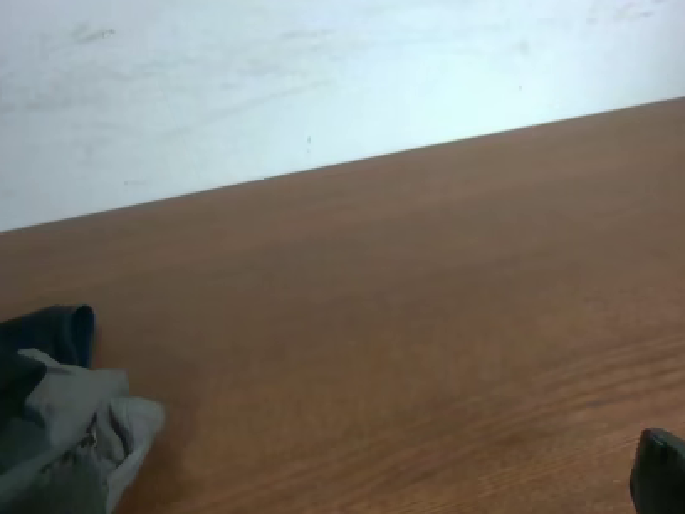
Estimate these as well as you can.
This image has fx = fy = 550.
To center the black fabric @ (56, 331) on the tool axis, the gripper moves 21.6 cm left and 12.9 cm down.
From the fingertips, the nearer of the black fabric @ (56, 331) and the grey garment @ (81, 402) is the grey garment.
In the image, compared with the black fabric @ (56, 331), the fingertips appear lower.
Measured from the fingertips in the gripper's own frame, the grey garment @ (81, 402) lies 15.5 cm left, 11.9 cm down and 15.6 cm forward.
